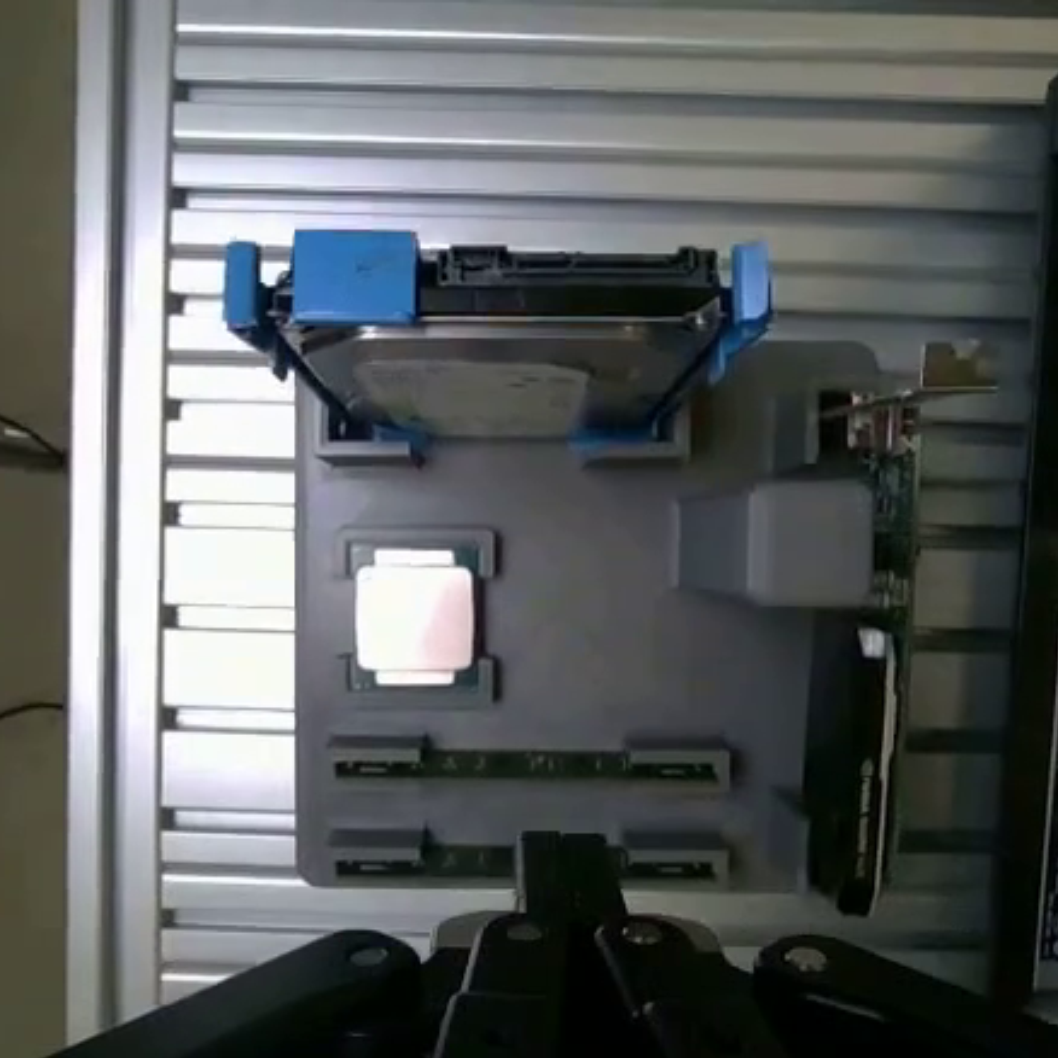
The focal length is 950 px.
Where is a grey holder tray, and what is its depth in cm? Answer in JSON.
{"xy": [561, 629], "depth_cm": 35.7}
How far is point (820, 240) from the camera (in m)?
0.359
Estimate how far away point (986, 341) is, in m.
0.359
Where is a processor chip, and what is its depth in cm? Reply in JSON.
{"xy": [419, 612], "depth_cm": 34.4}
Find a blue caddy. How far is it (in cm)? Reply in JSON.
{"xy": [501, 327], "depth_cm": 20.9}
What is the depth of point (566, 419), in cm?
30.9
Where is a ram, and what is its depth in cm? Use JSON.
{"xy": [525, 759], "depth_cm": 35.6}
